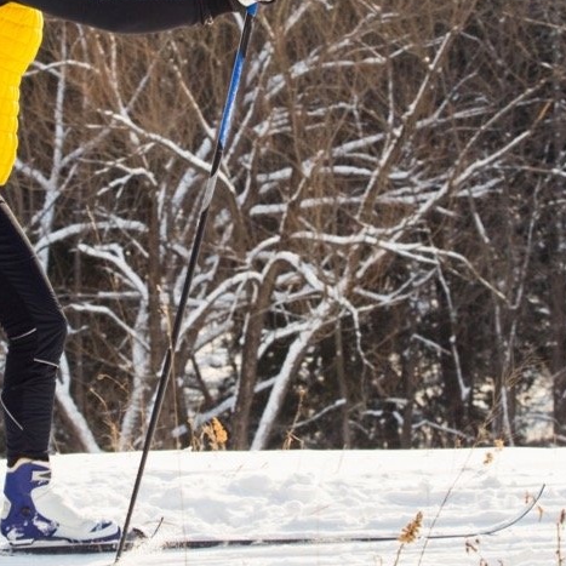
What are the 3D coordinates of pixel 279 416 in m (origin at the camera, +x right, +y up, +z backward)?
(-0.05, -1.87, -38.66)

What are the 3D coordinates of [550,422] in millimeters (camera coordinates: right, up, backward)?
(4021, -2090, -41448)

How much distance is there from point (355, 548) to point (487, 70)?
3368 centimetres

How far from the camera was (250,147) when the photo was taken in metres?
34.4

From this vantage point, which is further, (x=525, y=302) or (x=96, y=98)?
(x=525, y=302)

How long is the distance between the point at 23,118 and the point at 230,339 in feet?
14.4

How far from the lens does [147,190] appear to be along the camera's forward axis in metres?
36.0

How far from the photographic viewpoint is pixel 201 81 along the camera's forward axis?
3386 cm

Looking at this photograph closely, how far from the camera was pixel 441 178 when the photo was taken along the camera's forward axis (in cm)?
3610

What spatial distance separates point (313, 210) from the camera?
33.3m

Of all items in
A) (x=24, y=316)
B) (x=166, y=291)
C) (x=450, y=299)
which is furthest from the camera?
(x=450, y=299)

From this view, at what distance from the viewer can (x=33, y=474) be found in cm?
765

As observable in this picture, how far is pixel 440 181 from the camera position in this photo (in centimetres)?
3651

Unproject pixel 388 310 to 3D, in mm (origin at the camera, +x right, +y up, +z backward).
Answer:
(1512, -399, -39505)

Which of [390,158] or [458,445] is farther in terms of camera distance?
[390,158]

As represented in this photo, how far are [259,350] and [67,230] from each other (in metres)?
2.85

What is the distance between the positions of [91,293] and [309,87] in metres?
4.16

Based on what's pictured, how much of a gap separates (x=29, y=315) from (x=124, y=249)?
28.5 meters

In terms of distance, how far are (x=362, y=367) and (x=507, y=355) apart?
2127 millimetres

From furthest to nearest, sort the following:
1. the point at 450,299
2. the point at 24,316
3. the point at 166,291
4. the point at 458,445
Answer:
the point at 450,299 → the point at 166,291 → the point at 458,445 → the point at 24,316

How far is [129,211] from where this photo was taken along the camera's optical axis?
119 feet

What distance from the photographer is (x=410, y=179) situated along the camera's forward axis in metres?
36.2
